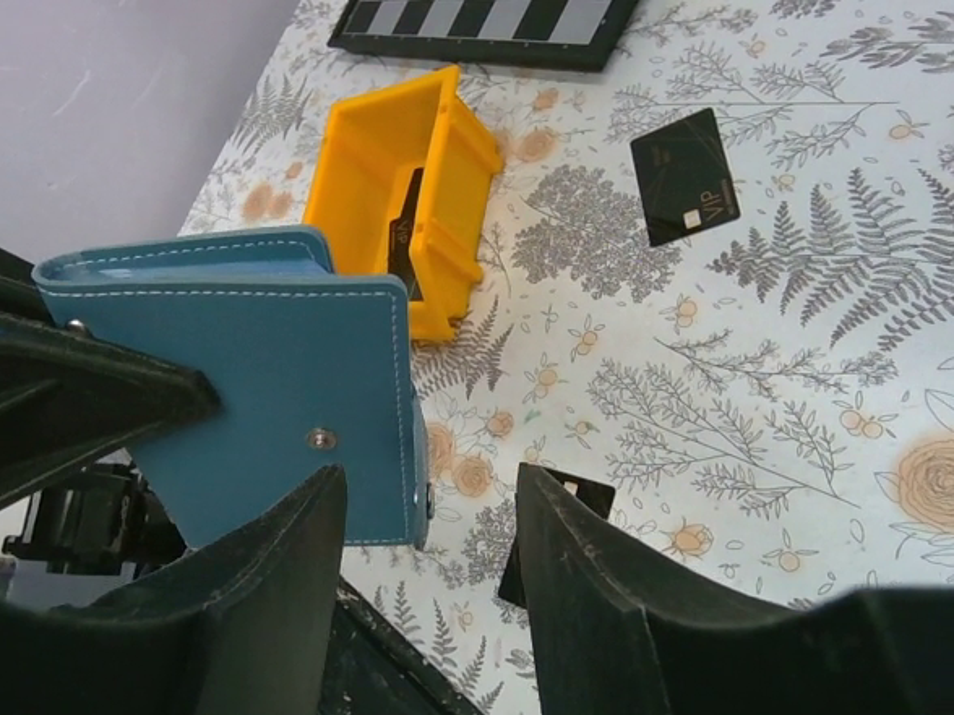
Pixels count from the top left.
Q: Suppose a camera move to centre the card holder at <299, 347> is too small. Which side of centre will the card holder at <299, 347> still be on, right or left?
A: Left.
Q: Seen from the wrist camera, should the robot steer its gripper right or left to retreat from the black card at <685, 182>?
A: Left.
